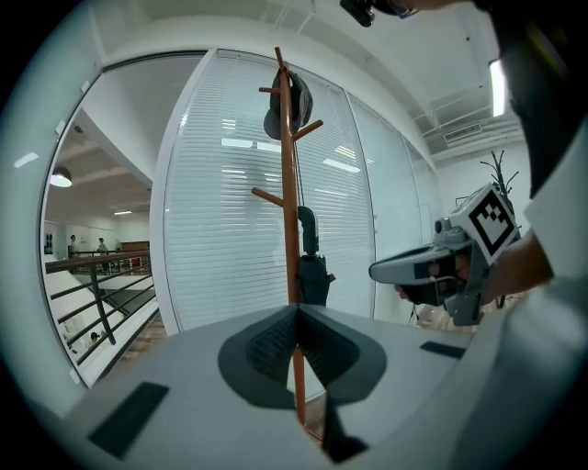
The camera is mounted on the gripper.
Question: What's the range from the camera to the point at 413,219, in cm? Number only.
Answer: 114.8

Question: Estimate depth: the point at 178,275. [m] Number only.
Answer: 0.381

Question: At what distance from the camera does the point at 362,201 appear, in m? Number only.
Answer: 0.779

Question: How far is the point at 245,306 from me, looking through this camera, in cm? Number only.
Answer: 47.1

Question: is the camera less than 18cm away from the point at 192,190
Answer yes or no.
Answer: no

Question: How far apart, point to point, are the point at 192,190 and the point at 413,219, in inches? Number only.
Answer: 68.2

